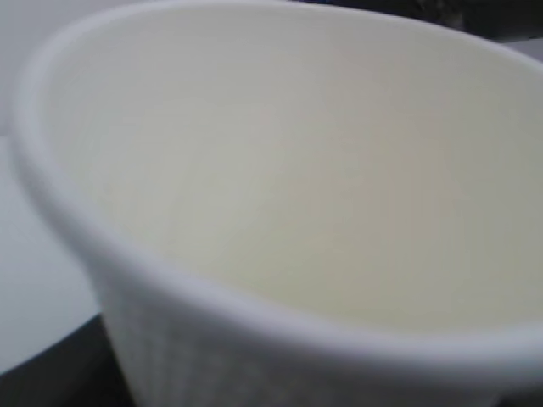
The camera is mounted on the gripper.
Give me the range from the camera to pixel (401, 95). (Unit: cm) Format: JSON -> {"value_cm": 9.8}
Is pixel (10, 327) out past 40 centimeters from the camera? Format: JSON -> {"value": false}
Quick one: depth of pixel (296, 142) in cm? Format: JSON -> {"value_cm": 11.2}
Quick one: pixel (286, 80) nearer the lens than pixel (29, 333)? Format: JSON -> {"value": true}
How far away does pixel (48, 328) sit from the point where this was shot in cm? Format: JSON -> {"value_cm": 21.7}
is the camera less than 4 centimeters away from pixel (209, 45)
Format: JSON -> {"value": false}
